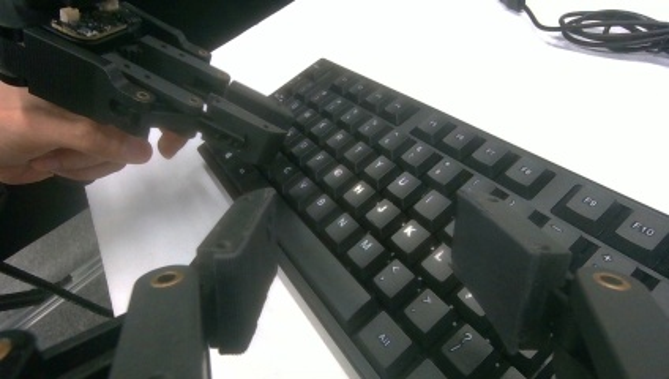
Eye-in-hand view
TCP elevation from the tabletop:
70 millimeters
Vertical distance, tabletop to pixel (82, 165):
58 millimeters
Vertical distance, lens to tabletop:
158 millimeters
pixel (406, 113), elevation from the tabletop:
21 millimeters
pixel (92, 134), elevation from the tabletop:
81 millimeters
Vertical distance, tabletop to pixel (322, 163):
21 millimeters
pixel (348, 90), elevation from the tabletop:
23 millimeters
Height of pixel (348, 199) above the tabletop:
21 millimeters
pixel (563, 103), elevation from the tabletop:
0 millimeters
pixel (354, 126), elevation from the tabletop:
21 millimeters
